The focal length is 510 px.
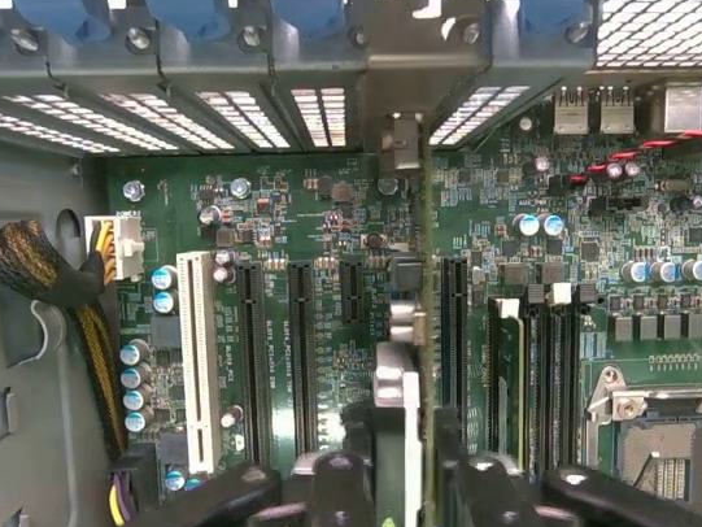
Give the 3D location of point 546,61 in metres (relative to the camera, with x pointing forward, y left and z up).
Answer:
(0.096, -0.037, 0.039)

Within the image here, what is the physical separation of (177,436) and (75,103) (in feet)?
0.463

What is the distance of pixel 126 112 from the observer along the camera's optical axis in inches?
5.04

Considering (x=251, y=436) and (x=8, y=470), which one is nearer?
(x=8, y=470)

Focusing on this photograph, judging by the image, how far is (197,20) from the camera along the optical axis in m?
0.086

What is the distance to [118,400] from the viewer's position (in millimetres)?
205

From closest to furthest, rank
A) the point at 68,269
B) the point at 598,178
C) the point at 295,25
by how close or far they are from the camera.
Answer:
the point at 295,25, the point at 68,269, the point at 598,178

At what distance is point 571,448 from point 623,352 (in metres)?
0.046

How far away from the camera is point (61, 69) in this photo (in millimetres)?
96

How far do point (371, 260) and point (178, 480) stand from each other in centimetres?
11.8

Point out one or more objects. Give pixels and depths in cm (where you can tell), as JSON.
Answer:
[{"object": "gpu", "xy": [400, 378]}, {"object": "CPU socket", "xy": [667, 439], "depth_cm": 21.0}, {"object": "green motherboard", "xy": [308, 210], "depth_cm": 20.5}]

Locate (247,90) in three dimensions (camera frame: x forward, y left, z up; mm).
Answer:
(108, 22, 36)

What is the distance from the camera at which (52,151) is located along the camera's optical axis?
177 millimetres

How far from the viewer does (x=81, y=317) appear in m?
0.185

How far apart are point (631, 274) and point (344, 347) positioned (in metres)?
0.121

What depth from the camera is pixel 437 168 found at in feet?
0.670

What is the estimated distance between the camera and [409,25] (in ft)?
0.303

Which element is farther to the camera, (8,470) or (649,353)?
(649,353)
